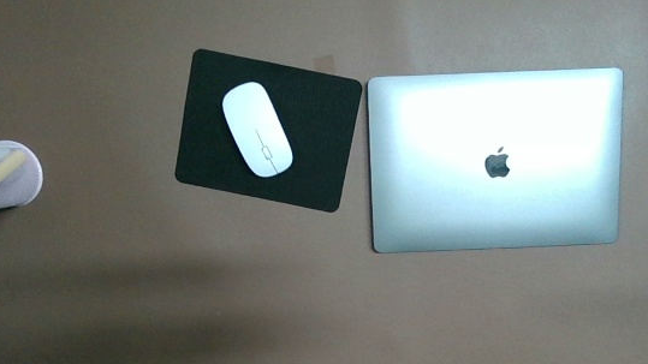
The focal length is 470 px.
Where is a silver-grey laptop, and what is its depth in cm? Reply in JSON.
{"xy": [489, 160], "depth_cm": 56.2}
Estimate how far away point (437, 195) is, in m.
0.57
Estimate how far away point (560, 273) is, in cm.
58.5
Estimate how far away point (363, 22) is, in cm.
54.7
